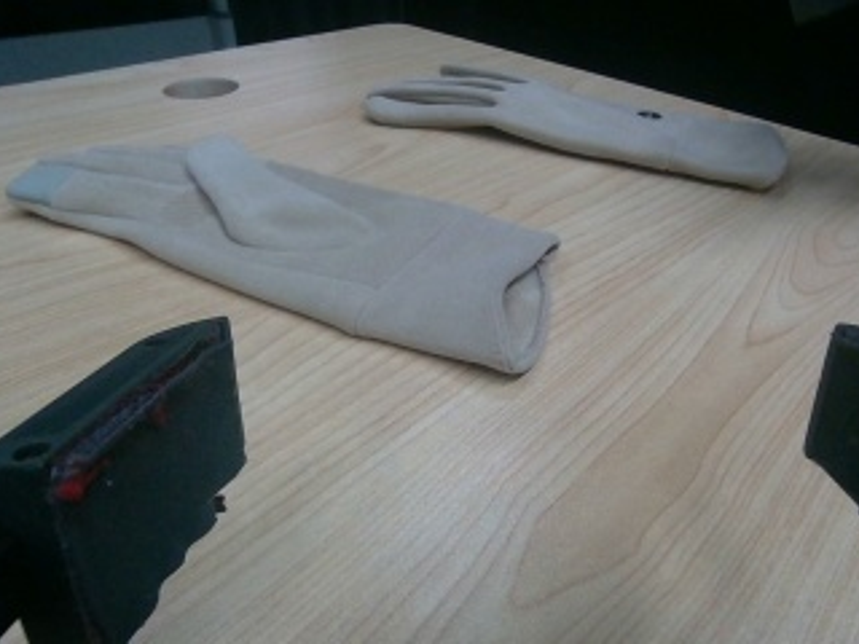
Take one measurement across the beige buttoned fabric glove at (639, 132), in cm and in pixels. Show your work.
Real size ≈ 24.1 cm
Endpoints: (382, 88), (784, 157)
Apparent size = √((784 − 382)² + (157 − 88)²) = 408 px
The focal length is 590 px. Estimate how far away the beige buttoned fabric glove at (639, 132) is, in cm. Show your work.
Distance = focal length × real size / apparent size = 590 × 24.1 / 408 = 34.9 cm
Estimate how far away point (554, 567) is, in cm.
13.7
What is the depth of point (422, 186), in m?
0.294
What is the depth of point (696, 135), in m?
0.333
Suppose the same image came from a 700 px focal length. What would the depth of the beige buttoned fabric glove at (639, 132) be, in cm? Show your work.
Distance = focal length × real size / apparent size = 700 × 24.1 / 408 = 41.3 cm
